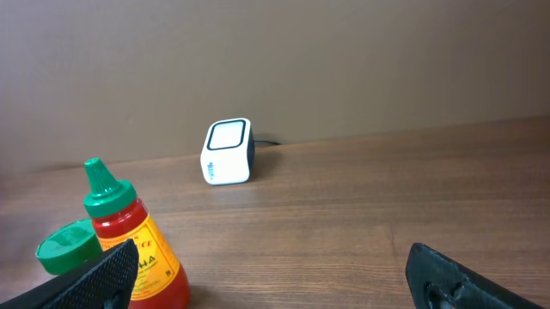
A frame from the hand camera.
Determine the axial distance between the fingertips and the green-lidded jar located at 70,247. Around 0.152 m forward.
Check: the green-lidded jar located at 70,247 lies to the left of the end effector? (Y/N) Y
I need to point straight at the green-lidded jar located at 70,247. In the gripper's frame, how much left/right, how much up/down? It's 0.216 m left and 0.142 m down in the gripper's frame.
